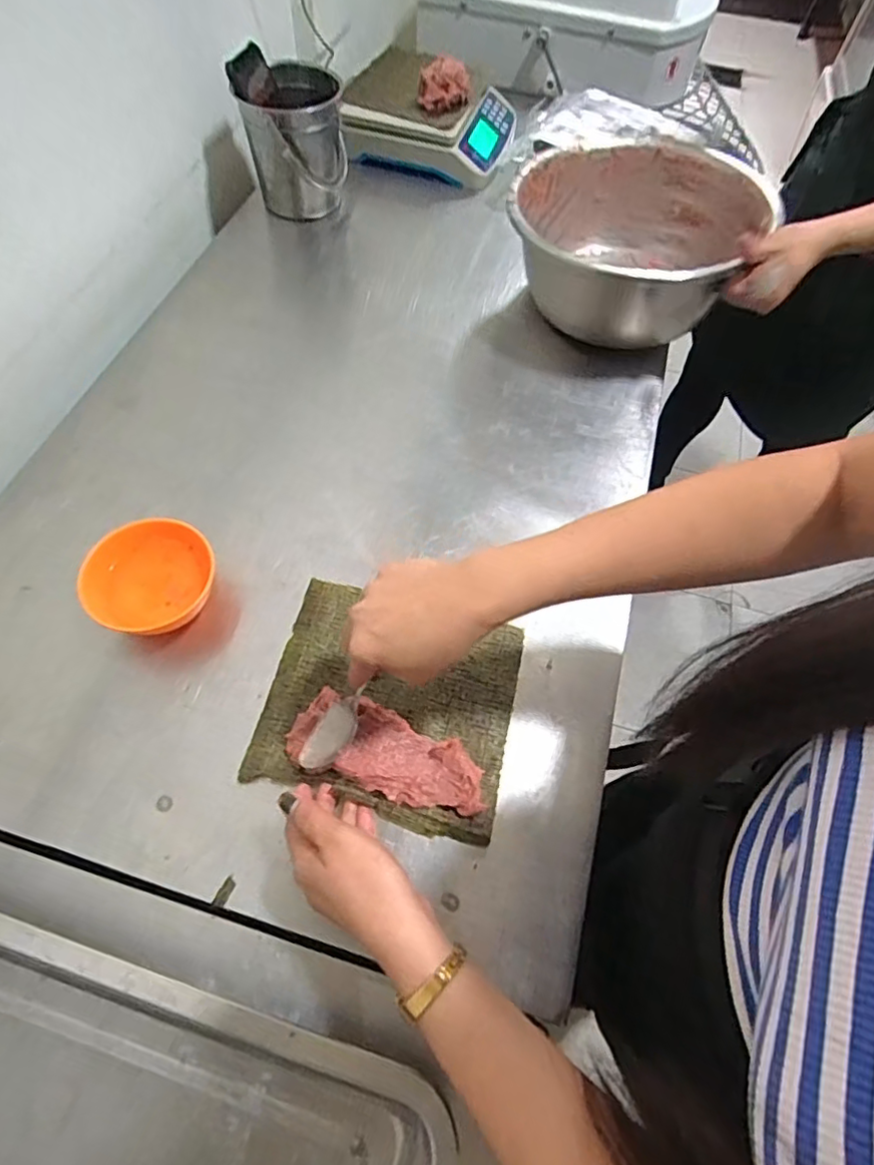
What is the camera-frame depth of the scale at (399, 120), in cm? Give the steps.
Opposite edges: (341, 96), (512, 138)
Actual size parallel to the image plane ≈ 27.9 cm
Apparent size = sqrt((512 - 341)^2 + (138 - 96)^2) = 176 px
Focal length ≈ 590 px
Depth = focal length * actual size / apparent size = 590 * 27.9 / 176 = 93.5 cm
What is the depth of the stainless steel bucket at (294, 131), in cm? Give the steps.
Opposite edges: (251, 41), (307, 221)
Actual size parallel to the image plane ≈ 25.1 cm
Apparent size = sqrt((307 - 251)^2 + (221 - 41)^2) = 189 px
Depth = focal length * actual size / apparent size = 590 * 25.1 / 189 = 78.4 cm
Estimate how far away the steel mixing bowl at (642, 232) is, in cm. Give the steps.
Opposite edges: (510, 220), (780, 220)
Actual size parallel to the image plane ≈ 32.5 cm
Apparent size = 780 - 510 = 270 px
Depth = focal length * actual size / apparent size = 590 * 32.5 / 270 = 71.0 cm
